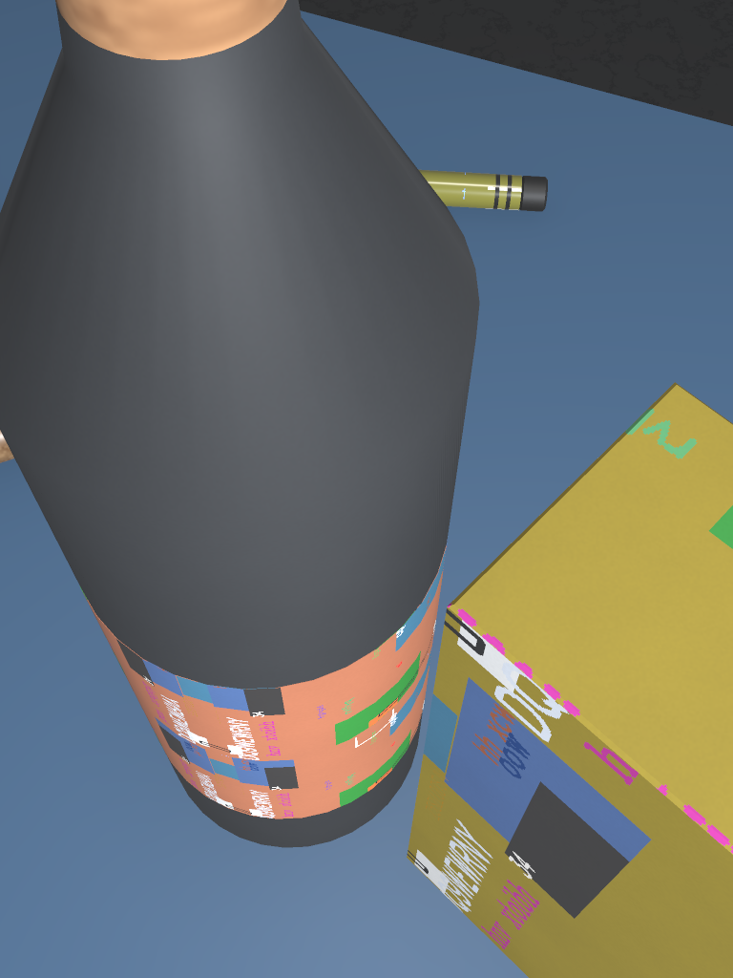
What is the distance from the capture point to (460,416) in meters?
0.207

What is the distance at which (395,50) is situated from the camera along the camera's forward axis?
0.569 meters

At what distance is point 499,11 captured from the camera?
1.589 m

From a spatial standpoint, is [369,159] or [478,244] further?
[478,244]

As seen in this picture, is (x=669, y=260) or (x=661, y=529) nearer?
(x=661, y=529)

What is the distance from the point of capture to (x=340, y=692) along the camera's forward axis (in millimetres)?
261

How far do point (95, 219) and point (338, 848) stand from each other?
275 millimetres

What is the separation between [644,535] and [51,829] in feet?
0.847

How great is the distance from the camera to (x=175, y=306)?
159 millimetres

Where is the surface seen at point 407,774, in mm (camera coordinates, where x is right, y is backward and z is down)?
(14, -391, 97)

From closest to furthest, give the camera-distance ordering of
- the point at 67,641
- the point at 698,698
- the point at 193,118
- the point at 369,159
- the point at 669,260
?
the point at 193,118 → the point at 369,159 → the point at 698,698 → the point at 67,641 → the point at 669,260

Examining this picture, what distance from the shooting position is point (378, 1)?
1.598m

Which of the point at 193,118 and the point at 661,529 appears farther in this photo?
the point at 661,529

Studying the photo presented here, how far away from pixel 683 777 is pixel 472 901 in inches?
7.14

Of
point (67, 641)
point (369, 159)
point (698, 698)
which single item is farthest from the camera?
point (67, 641)

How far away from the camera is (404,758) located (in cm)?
36.2

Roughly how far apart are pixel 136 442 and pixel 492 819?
0.143 metres

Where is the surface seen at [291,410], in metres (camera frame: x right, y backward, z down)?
(-0.011, -0.171, -0.012)

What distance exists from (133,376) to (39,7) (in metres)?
0.493

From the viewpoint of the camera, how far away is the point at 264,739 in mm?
277

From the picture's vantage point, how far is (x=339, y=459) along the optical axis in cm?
17.8

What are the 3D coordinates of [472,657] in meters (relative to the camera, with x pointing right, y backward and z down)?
(0.019, -0.207, 0.030)

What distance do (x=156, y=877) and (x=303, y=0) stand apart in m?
1.462
